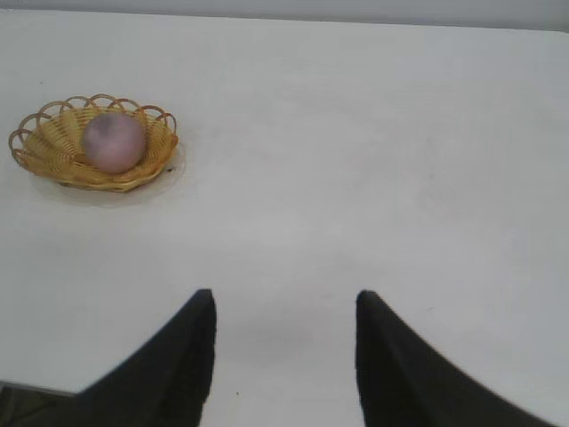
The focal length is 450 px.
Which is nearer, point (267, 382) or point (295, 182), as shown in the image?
point (267, 382)

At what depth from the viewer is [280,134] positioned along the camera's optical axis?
485 mm

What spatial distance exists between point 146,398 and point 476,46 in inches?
24.41

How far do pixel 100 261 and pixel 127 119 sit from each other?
0.150 metres

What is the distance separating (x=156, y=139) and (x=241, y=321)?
21.8 centimetres

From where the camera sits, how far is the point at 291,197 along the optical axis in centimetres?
42.5

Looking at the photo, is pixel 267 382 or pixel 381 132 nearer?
pixel 267 382

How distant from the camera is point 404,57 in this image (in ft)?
1.886

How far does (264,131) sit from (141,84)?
17.6 cm

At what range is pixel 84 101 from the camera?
20.47 inches

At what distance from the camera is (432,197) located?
421 mm

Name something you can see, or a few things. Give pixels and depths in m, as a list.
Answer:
- peach (112, 141): 0.431 m

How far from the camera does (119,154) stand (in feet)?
1.413

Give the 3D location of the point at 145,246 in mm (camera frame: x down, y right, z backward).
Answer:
(37, -122, -393)

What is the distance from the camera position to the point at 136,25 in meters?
0.649

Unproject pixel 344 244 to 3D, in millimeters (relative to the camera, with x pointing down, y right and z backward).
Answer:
(34, 49, -389)

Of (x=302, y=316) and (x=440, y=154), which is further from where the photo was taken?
(x=440, y=154)

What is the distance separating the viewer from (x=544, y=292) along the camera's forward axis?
1.163 feet
